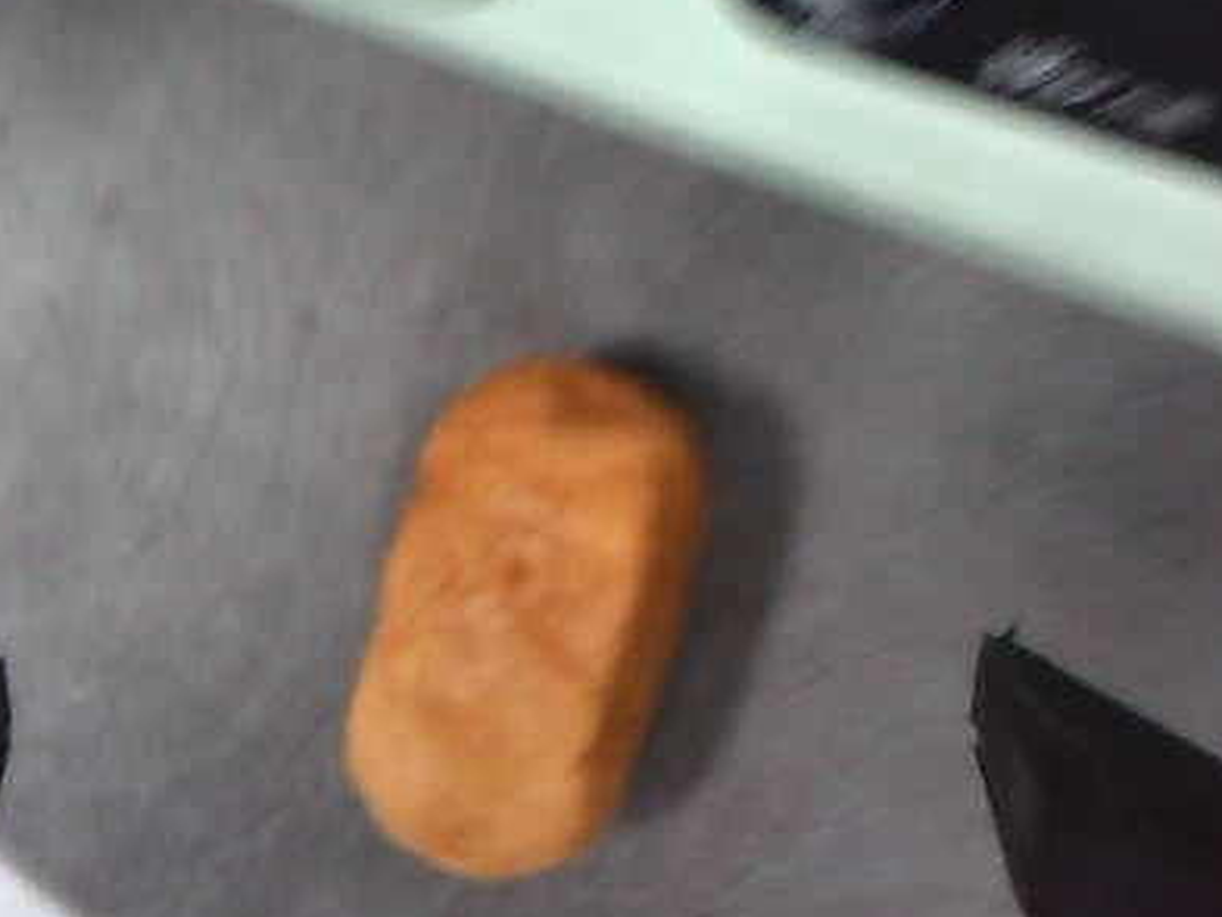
> I'm about to grab the orange-brown potato at (543, 547). How wide is it? Spell it out.
five centimetres
> How long is it, the orange-brown potato at (543, 547)? Spell it out.
nine centimetres
> What's the distance from my viewpoint to the orange-brown potato at (543, 547)? Spell it out.
twenty-four centimetres
